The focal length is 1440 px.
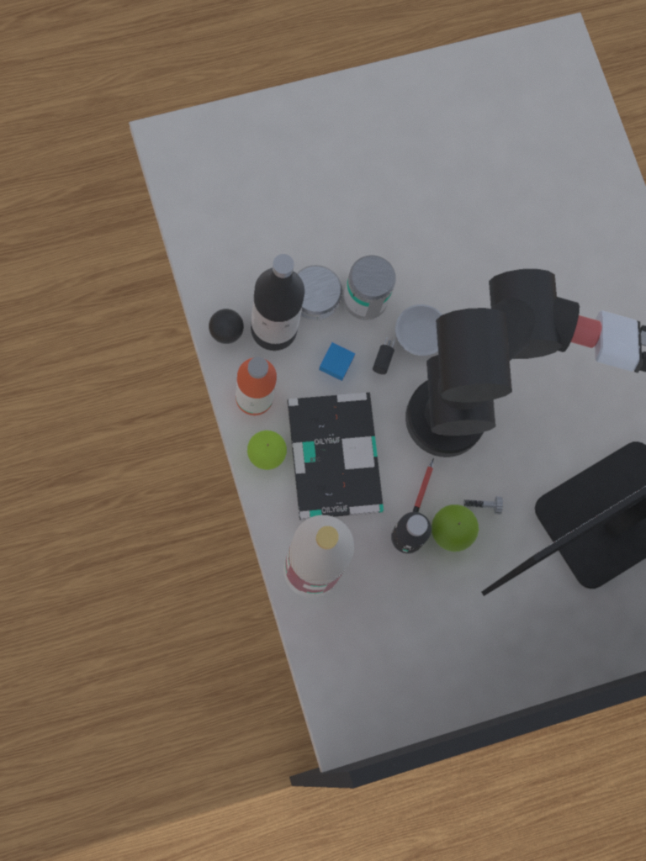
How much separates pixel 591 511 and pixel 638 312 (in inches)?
13.93

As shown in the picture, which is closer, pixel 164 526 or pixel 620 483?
pixel 620 483

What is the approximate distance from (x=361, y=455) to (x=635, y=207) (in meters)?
0.647

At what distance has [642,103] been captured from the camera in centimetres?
331.8

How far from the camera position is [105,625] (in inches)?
115.80

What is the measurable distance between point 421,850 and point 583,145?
141.5 centimetres

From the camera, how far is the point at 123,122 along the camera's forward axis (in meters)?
3.207

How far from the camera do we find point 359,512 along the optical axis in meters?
2.264

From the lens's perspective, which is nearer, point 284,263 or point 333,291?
point 284,263

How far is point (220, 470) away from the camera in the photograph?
3036mm

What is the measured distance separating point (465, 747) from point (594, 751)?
135.8 centimetres

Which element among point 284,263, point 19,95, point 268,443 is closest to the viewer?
point 284,263

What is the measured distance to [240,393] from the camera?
2.210 metres

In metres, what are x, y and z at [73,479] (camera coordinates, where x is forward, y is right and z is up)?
(3.007, -0.521, -0.103)

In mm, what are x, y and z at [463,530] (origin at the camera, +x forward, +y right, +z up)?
(2216, 217, -153)

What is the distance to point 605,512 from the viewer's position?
181.3 centimetres

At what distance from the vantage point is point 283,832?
2871 mm
